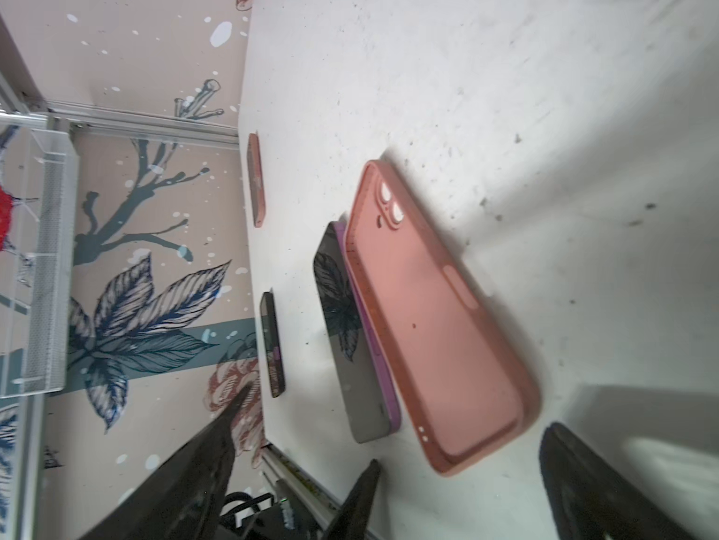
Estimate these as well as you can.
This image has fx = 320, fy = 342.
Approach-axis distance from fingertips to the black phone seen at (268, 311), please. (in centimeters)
35.1 cm
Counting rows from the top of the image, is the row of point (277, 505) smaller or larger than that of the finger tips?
larger
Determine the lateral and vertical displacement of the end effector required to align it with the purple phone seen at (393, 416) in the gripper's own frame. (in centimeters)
right 0.6 cm, down 8.1 cm
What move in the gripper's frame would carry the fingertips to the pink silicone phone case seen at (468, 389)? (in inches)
right 1.4 in, down 0.8 in, forward 1.4 in
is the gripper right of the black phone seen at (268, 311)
yep
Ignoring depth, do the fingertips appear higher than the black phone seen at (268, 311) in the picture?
nope
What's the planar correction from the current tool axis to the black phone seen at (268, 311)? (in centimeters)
left 18.3 cm, down 20.7 cm
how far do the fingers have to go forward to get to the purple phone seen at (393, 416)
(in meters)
0.070 m
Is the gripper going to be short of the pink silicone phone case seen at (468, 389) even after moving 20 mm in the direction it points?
yep
